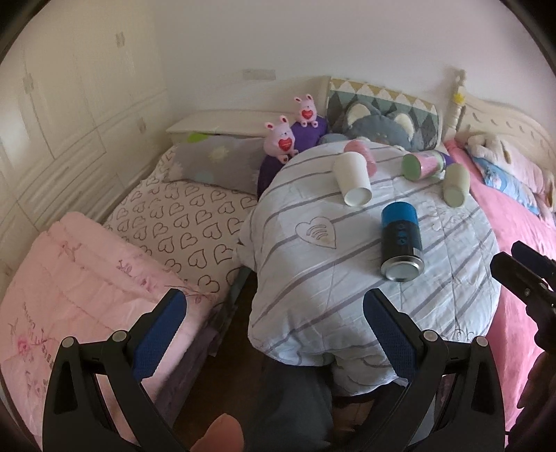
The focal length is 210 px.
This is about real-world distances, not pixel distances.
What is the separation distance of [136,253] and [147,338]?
710mm

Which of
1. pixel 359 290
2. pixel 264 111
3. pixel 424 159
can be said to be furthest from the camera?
pixel 264 111

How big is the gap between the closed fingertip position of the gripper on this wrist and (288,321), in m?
0.194

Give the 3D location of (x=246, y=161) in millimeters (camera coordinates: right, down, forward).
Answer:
(-137, -340, 1032)

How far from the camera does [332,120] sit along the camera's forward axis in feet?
3.439

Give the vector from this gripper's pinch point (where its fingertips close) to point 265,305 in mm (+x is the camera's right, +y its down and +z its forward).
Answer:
(-14, 90, 202)

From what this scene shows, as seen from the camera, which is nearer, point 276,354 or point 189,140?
point 276,354

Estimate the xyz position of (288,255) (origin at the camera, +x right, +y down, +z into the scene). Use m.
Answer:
(0.022, 0.039, 0.313)

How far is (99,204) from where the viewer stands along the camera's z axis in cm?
124.3

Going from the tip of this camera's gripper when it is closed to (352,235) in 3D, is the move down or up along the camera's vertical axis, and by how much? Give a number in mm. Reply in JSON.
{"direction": "up", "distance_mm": 24}

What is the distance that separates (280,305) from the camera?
0.305 meters

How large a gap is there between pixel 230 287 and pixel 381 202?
597 mm

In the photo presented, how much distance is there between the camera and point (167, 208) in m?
1.026

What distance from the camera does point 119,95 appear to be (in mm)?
1075

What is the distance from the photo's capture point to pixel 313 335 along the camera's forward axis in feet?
0.912

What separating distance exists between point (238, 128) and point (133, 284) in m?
1.097

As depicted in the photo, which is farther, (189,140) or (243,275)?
(189,140)

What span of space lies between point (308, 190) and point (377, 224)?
0.145 metres

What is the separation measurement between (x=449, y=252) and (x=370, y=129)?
0.819 metres

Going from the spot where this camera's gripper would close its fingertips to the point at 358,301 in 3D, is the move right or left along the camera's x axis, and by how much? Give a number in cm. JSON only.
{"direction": "right", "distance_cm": 11.2}

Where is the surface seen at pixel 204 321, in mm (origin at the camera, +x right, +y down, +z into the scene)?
(-202, 268, 561)

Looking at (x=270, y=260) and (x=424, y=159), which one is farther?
(x=424, y=159)

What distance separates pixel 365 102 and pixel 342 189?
897 mm

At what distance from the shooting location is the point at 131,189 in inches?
59.98

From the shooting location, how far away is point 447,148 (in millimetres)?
912

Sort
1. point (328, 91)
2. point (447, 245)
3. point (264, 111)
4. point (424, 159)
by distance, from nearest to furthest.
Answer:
point (447, 245)
point (424, 159)
point (328, 91)
point (264, 111)

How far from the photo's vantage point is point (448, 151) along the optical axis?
893 mm
